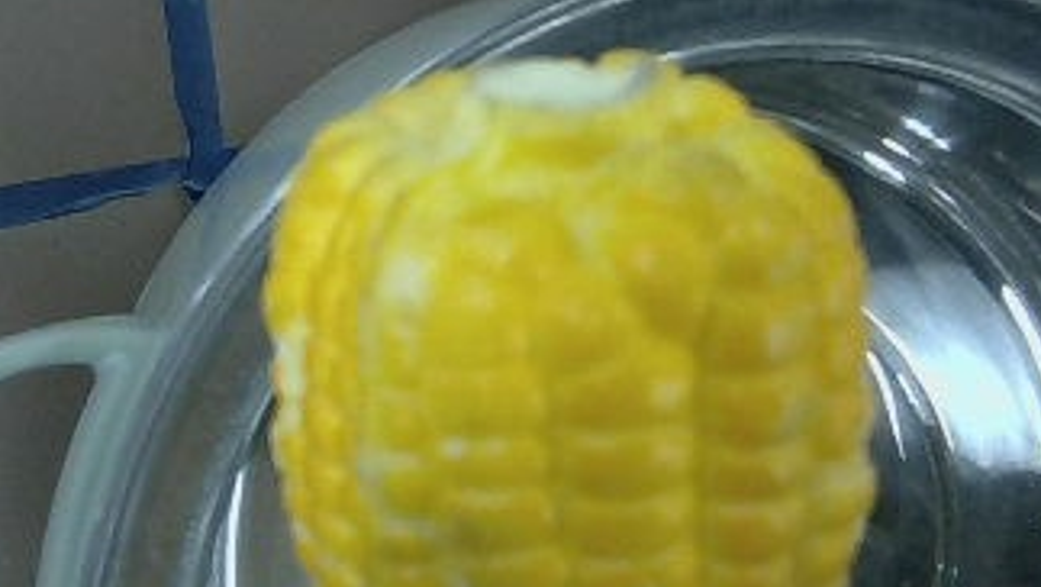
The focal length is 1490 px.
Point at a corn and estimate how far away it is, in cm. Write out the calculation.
Location: (562, 285)
Opposite edges: (283, 492), (869, 465)
Size in pixels = √((869 - 283)² + (492 - 465)²) = 587 px
Real size ≈ 5.3 cm
Depth = focal length × real size / size in pixels = 1490 × 5.3 / 587 = 13.5 cm
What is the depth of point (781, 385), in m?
0.13
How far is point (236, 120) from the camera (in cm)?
35.8
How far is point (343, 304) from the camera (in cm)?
13.1
